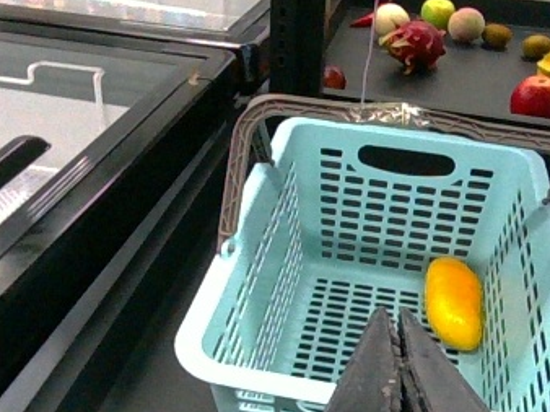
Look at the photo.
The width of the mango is 63 millimeters.
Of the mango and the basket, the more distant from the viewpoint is the mango.
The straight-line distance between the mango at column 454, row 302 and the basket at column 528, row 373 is 183 millimeters.
